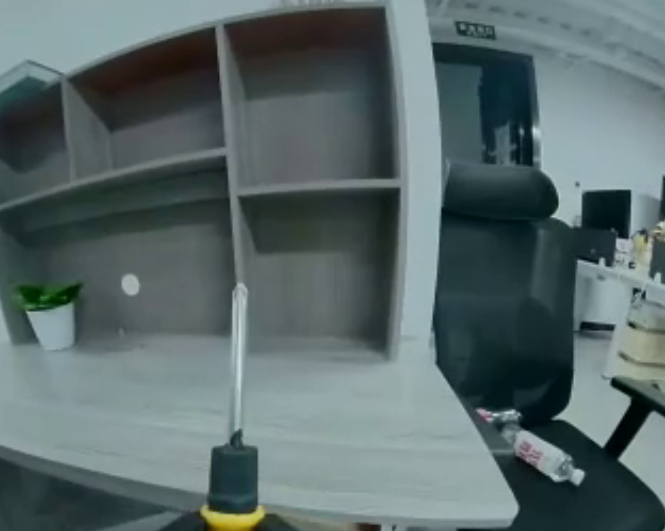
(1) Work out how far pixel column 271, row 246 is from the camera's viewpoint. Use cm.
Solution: 63.8 centimetres
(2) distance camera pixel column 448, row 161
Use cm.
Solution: 96.3 centimetres
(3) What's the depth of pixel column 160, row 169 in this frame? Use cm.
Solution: 52.3 centimetres
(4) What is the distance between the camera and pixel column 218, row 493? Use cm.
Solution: 8.3 centimetres
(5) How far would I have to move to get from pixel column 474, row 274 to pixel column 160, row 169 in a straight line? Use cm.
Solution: 80.4 centimetres
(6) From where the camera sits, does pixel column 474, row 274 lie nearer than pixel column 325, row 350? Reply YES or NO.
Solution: NO
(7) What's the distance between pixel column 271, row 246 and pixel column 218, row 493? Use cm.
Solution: 57.3 centimetres
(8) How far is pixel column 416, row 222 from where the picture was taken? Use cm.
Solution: 62.6 centimetres
